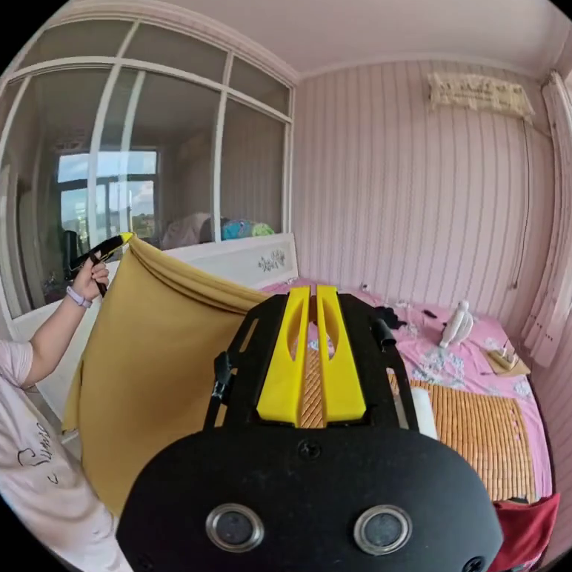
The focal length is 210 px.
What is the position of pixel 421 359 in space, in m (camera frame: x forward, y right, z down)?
(1.046, 0.820, 0.456)

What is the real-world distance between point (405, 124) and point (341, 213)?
115.3 cm

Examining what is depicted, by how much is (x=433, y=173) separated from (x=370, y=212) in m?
0.728

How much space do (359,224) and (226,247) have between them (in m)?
1.326

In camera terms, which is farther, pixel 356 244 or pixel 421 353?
pixel 356 244

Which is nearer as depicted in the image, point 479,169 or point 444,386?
point 444,386

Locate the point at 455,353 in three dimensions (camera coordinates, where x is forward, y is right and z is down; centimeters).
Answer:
(102.8, 109.8, 45.3)

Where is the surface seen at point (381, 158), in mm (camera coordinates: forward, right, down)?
(1652, 896, -1250)

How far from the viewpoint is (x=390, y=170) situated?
1641 mm

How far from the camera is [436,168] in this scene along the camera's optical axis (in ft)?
4.476

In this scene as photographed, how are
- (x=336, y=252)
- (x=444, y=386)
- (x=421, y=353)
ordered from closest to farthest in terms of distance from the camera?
(x=444, y=386) → (x=421, y=353) → (x=336, y=252)

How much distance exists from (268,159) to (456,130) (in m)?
1.935

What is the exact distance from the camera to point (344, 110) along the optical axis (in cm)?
169.7

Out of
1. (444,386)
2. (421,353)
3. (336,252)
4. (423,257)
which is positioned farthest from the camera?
(336,252)

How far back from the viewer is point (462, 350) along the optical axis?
1037 mm

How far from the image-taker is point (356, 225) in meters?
2.006

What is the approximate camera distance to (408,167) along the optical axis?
4.999 feet

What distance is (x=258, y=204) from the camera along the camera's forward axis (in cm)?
214.7

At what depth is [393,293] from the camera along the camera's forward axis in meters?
1.926

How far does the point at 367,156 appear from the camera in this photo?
5.679ft

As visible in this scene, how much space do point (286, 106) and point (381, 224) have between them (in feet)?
5.900

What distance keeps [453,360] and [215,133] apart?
2.485m

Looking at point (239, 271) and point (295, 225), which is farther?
point (295, 225)
